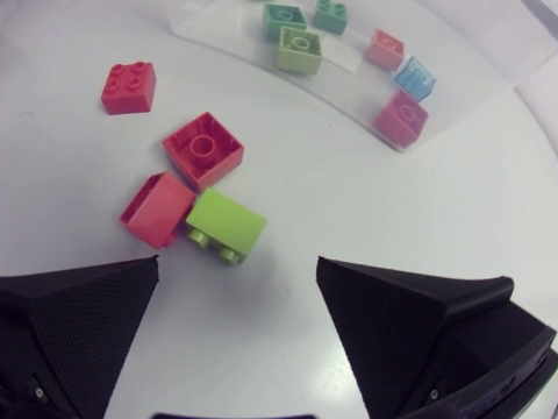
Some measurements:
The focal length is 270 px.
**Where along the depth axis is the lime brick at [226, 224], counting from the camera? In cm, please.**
11.2 centimetres

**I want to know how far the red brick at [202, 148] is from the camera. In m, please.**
0.137 metres

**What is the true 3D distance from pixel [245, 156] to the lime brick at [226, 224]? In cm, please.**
6.0 centimetres

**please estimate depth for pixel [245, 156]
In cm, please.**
15.8 centimetres

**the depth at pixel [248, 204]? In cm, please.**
14.9 centimetres

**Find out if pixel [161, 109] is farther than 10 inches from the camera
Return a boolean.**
false

